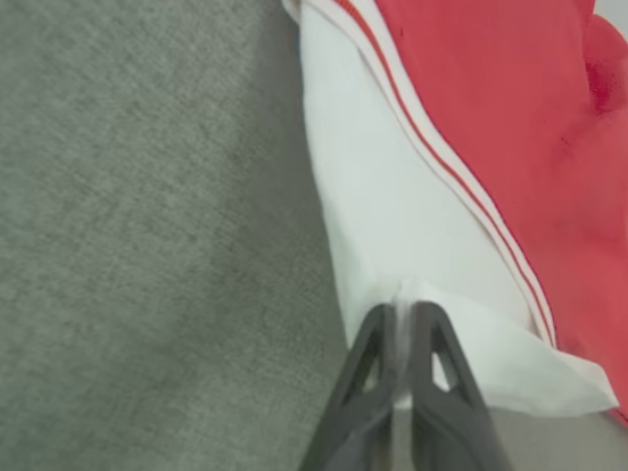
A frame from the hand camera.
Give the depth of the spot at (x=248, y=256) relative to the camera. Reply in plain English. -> That's 5.9 inches.
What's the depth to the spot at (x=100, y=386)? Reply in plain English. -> 4.7 inches or so.
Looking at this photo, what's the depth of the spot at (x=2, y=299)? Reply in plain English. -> Somewhere near 4.4 inches.
